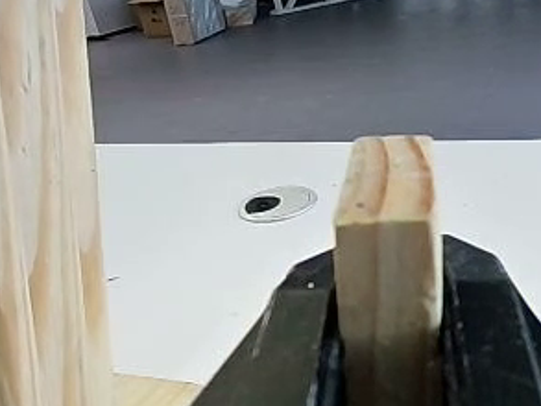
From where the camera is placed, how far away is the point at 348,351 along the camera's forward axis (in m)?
0.068

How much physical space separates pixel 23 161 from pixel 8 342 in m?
0.046

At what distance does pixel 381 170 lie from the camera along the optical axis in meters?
0.076

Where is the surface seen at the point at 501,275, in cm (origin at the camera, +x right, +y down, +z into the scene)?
(3.1, 1.0, 7.1)

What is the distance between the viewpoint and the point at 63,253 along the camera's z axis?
0.162 meters

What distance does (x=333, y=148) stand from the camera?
0.523 m

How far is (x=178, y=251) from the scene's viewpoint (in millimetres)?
400

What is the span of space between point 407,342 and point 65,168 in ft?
0.386

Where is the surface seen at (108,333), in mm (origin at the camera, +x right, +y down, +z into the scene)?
(-49, 41, 186)

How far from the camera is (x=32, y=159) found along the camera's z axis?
0.149 metres

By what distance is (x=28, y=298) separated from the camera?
15.7 centimetres

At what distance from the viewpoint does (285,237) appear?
0.388 m

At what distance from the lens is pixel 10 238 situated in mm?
148

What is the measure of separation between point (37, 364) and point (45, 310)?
1.5 cm

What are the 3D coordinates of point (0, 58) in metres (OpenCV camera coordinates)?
(-0.057, -0.031, 0.139)

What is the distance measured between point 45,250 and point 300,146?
397 mm
